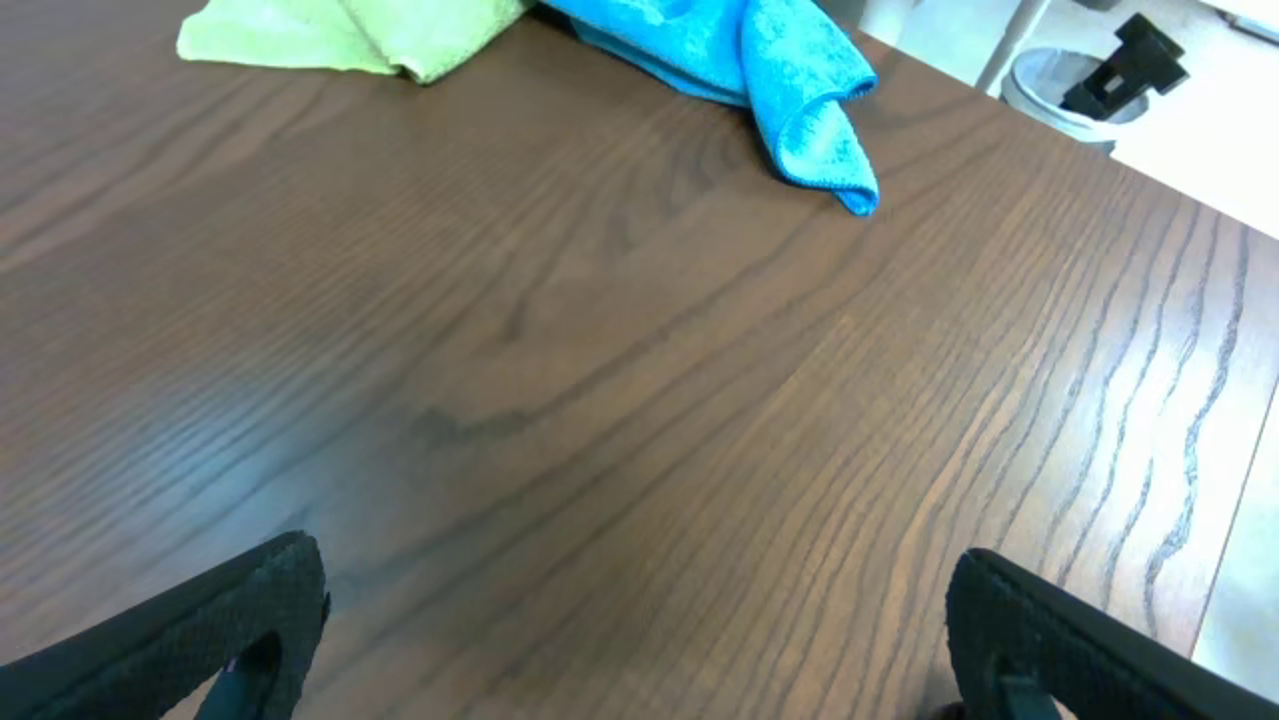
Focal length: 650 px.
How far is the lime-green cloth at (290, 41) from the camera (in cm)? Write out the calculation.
True size: about 17.4 cm
Endpoints: (178, 41), (486, 41)
Size in the image = 486 - 178 = 308 px
Depth = focal length * true size / size in the image = 650 * 17.4 / 308 = 36.7 cm
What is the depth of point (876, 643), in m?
0.221
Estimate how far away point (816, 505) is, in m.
0.248
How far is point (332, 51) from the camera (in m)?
0.374
